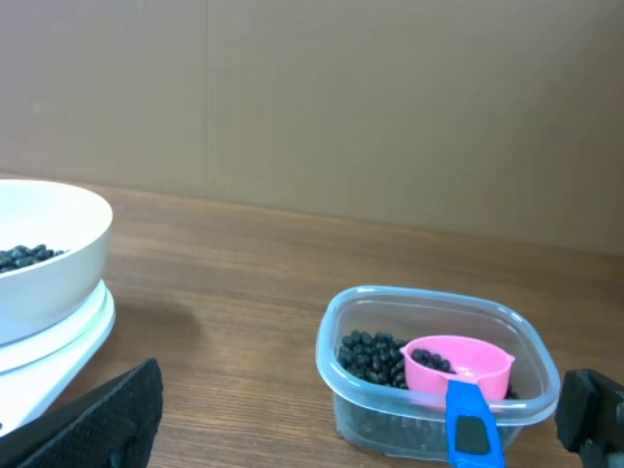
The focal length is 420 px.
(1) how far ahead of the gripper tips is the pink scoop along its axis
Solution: Approximately 17.3 cm.
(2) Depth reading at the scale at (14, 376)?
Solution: Approximately 27.3 cm.
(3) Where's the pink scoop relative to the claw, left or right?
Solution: right
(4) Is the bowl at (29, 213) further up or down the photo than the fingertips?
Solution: In the photo, the bowl at (29, 213) appears further up.
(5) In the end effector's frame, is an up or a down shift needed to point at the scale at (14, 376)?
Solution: Move the gripper down.
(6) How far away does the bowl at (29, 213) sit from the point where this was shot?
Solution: About 35.8 cm from the camera.
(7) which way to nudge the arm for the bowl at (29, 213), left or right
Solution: Confirmed: left.
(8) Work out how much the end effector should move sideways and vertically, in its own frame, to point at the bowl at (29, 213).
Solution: Go 29.2 cm left and 6.2 cm down.
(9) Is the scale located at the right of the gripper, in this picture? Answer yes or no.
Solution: No
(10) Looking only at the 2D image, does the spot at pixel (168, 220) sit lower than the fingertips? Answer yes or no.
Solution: No.
